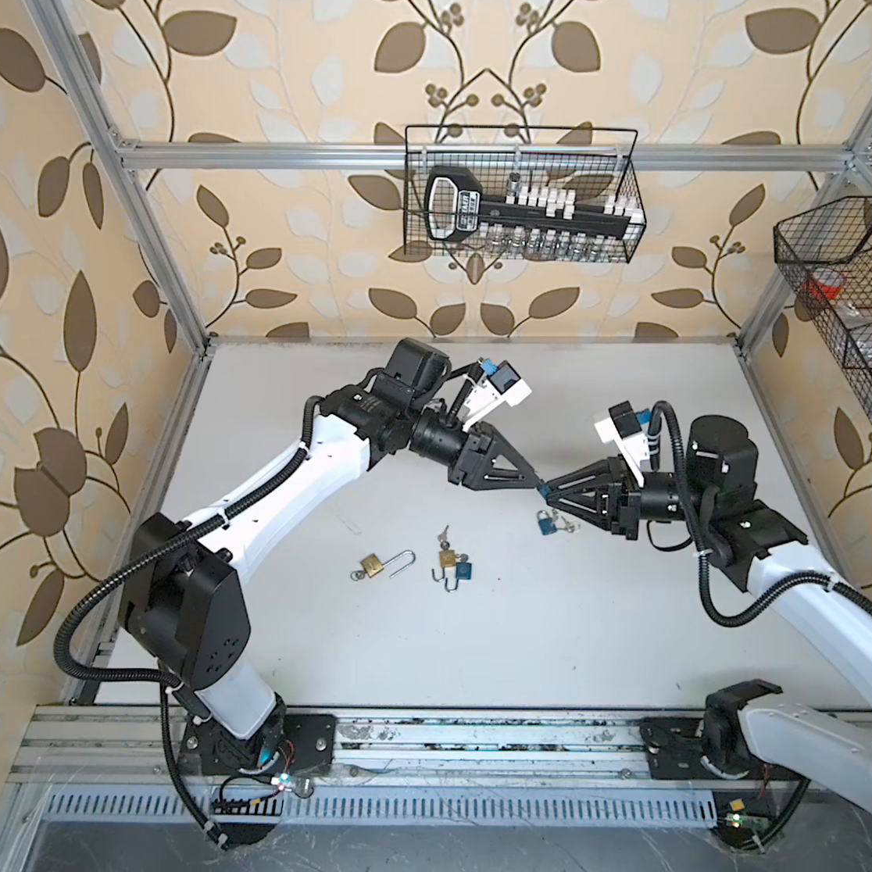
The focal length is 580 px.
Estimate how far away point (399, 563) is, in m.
0.917
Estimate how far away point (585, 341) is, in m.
1.253
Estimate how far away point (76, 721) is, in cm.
78.6
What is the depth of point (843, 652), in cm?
48.3
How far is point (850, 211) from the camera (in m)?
0.942
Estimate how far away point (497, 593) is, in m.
0.891
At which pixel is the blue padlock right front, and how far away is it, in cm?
(545, 526), 95.3 cm
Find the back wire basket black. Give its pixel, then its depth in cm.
(595, 162), 92.5 cm
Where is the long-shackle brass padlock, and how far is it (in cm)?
(371, 565), 91.0 cm
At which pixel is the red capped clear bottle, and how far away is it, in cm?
(825, 284), 89.1 cm
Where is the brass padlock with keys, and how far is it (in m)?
(447, 557), 0.917 m
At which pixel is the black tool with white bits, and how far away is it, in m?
(458, 209), 0.863 m
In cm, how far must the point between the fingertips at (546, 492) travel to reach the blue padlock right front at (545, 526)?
27.3
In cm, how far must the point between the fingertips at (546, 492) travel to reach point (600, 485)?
7.1
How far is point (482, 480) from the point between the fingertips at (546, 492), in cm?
9.4
